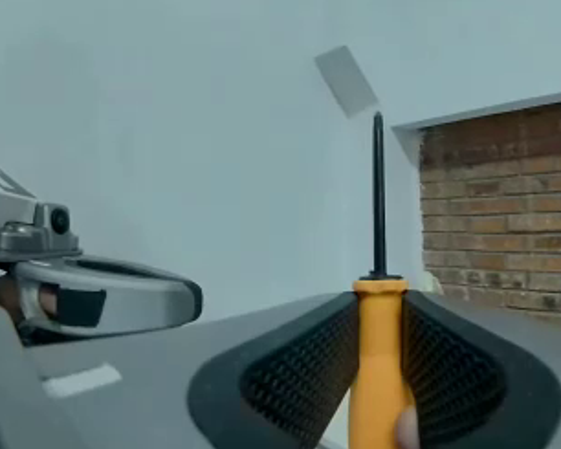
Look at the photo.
(1) depth of the screwdriver
Solution: About 10.9 cm
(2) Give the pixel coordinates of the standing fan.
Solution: Not in this picture
